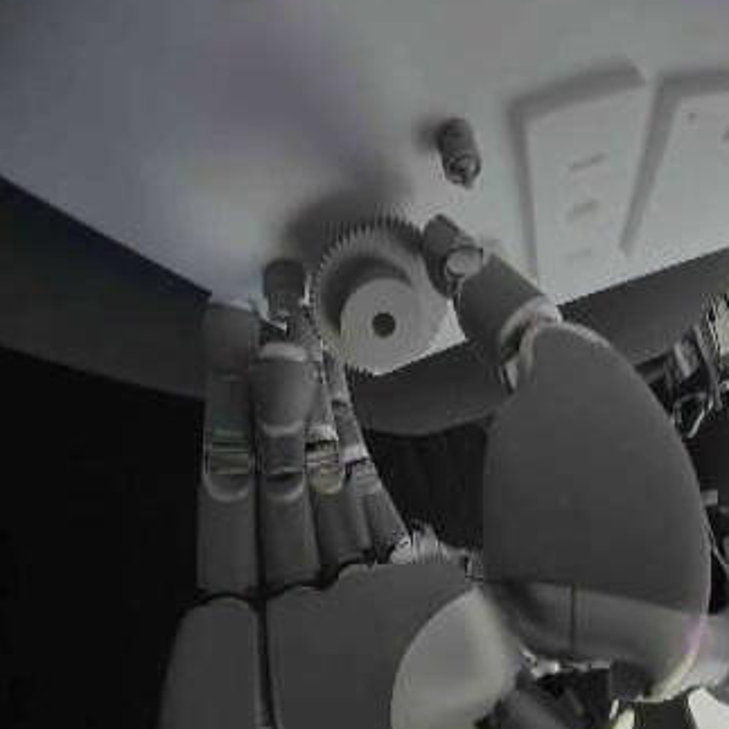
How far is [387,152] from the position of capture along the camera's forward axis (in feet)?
0.34

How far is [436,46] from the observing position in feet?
0.23

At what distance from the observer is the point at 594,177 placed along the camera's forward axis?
0.330 feet

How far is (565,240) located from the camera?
14.0 cm

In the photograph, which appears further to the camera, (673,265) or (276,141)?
(673,265)

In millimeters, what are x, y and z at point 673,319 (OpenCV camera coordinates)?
(403, -56, 263)

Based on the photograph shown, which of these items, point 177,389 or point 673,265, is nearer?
point 673,265

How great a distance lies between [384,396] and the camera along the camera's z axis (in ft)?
1.27

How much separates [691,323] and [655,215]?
0.36 metres

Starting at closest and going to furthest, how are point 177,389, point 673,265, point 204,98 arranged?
point 204,98 < point 673,265 < point 177,389

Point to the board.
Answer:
(339,23)

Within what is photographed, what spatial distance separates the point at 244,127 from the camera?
0.09 m

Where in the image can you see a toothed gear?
(382, 296)

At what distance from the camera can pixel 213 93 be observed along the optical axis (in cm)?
7.7

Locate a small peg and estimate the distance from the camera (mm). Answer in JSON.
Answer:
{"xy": [459, 150], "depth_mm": 89}

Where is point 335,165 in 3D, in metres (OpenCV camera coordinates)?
(-0.013, -0.060, 0.108)

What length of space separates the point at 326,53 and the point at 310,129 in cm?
2.4

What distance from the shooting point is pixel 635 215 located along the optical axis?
0.12 metres

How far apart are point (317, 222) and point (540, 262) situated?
5.05 inches

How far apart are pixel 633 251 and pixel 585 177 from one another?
0.301 ft
